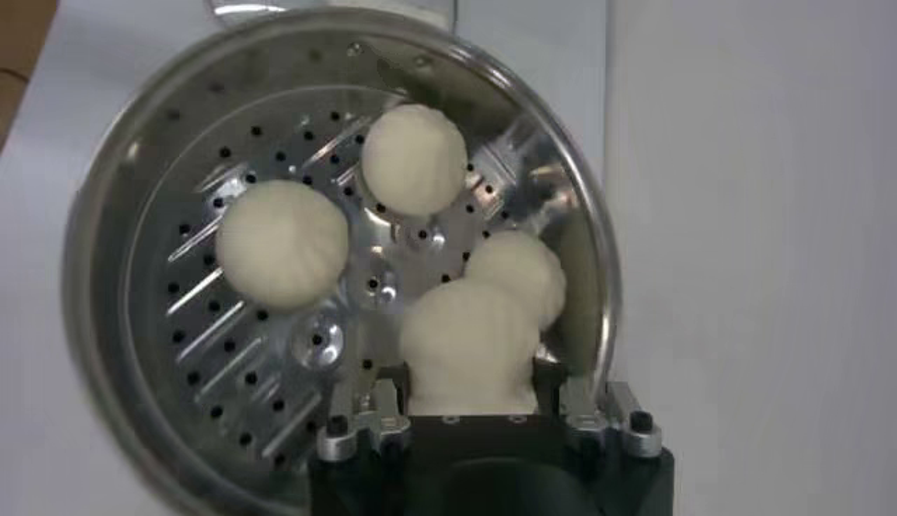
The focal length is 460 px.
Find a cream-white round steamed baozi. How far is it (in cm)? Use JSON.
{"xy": [282, 240], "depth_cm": 25.2}
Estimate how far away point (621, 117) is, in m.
0.613
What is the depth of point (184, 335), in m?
0.268
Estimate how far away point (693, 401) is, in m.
0.447
